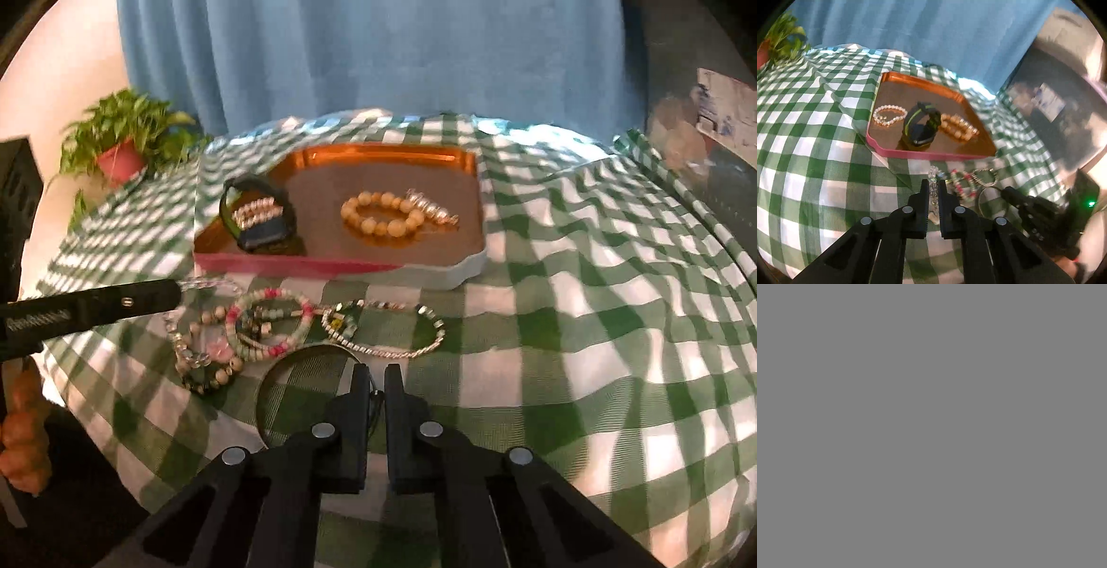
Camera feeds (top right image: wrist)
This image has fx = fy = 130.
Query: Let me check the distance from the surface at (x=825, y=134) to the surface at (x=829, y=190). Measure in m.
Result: 0.084 metres
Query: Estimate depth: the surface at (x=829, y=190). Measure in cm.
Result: 11.1 centimetres
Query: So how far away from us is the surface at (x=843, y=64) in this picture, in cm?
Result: 27.5 centimetres
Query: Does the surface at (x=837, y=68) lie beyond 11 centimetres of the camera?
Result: yes
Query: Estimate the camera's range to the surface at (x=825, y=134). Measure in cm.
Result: 14.6 centimetres
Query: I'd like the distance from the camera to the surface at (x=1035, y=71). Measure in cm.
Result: 43.8 centimetres
